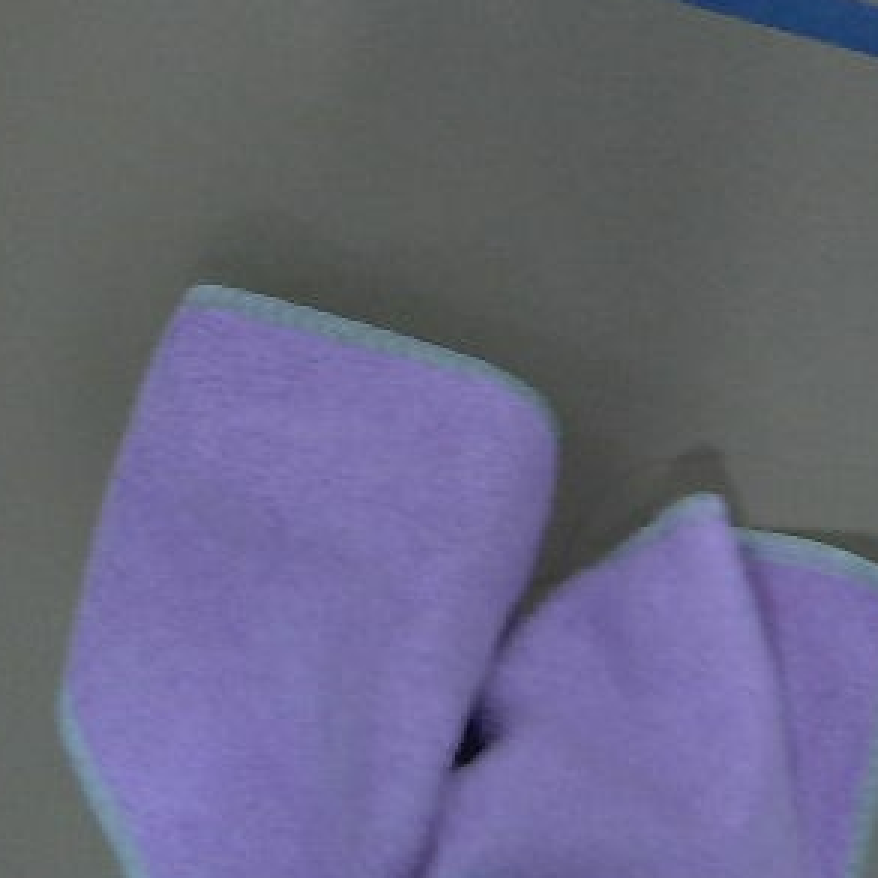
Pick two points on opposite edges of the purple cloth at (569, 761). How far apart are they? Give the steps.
Physical size ≈ 17.2 cm
Edge pixels: (77, 634), (863, 837)
Size in pixels = √((863 − 77)² + (837 − 634)²) = 812 px
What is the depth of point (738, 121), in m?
0.29
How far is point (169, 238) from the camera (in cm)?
30.0
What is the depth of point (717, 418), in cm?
29.5
